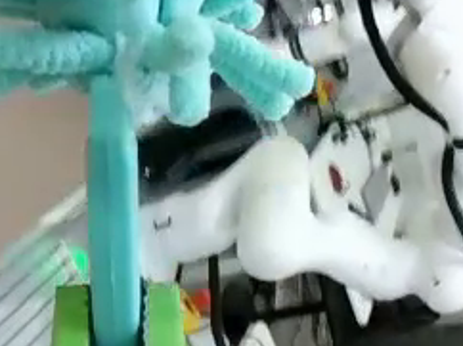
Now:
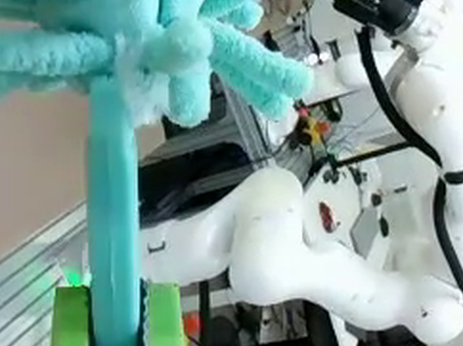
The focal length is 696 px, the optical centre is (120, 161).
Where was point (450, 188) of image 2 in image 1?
[458, 153]
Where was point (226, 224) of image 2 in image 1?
[233, 196]
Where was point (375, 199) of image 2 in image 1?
[386, 158]
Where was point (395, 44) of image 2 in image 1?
[396, 6]
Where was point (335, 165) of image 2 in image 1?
[344, 124]
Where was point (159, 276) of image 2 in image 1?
[166, 255]
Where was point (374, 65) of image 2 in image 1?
[375, 30]
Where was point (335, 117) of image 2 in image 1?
[342, 75]
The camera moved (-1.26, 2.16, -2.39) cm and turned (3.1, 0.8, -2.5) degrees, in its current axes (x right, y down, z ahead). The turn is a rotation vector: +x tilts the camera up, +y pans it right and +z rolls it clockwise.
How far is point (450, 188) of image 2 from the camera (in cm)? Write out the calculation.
Match in image 1: (458, 153)
Lens distortion: too large to triangulate
Depth by eye ≈ 92.6 cm
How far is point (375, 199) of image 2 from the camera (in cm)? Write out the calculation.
Match in image 1: (386, 158)
Lens distortion: too large to triangulate
Depth by eye ≈ 294.1 cm
